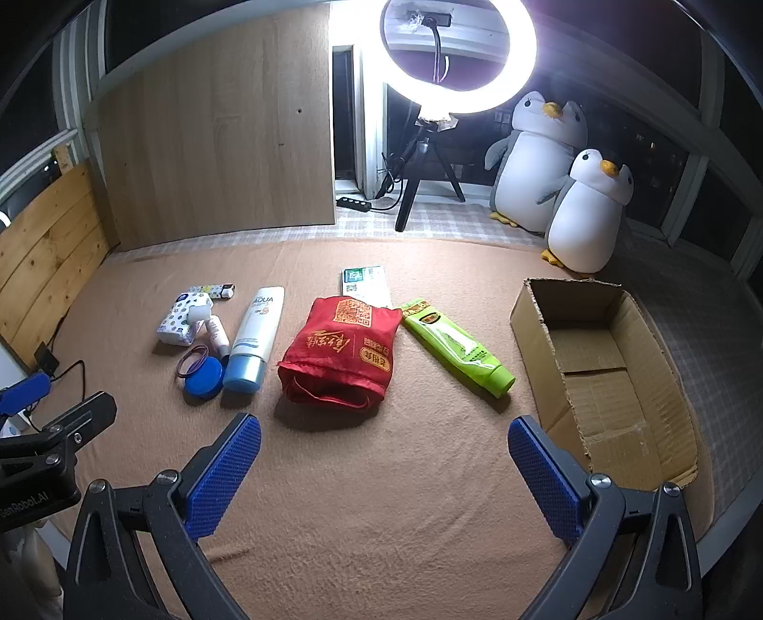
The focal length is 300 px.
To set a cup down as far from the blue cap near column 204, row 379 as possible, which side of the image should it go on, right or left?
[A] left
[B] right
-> [B]
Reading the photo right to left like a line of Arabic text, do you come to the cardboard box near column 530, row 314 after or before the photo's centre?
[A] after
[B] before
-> [B]
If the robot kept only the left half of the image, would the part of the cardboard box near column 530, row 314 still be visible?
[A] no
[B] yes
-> [A]
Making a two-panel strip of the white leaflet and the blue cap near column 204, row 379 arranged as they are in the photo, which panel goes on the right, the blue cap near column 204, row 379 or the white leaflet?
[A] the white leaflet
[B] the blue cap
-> [A]
